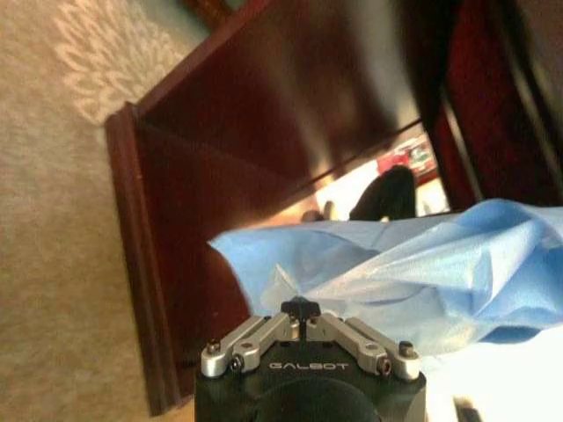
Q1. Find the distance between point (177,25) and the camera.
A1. 90.4 cm or so.

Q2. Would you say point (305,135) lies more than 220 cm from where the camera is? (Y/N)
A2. N

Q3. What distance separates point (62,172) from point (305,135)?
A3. The distance is about 63.3 cm.

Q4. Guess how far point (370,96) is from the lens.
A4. 84.9 cm.

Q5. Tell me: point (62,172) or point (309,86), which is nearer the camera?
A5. Point (62,172) is in front.

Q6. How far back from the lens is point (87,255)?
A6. Maybe 48.5 cm.

